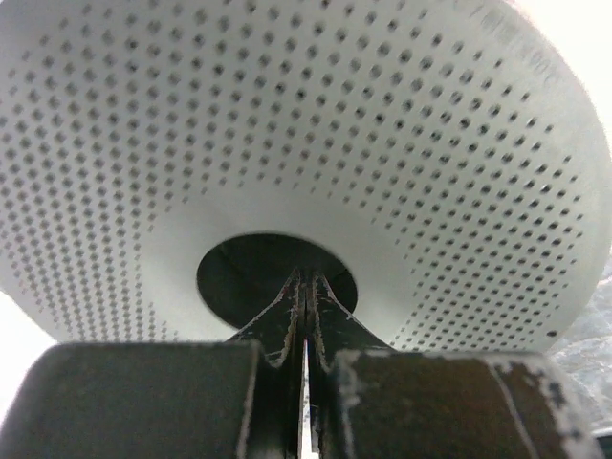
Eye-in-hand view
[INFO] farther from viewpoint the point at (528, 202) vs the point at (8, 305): point at (8, 305)
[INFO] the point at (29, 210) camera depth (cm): 13.3
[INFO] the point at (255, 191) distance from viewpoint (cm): 13.1
